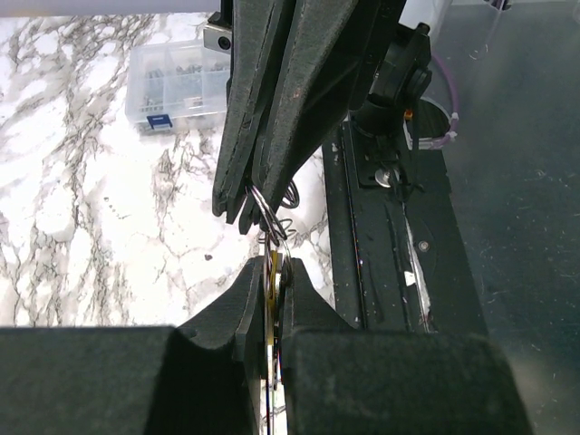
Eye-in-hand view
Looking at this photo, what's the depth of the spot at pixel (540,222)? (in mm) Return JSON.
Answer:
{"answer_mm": 420}
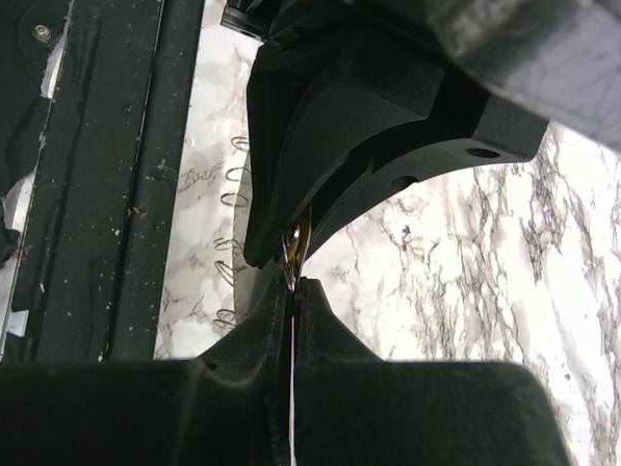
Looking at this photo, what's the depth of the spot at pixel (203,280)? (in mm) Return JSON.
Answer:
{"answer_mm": 310}
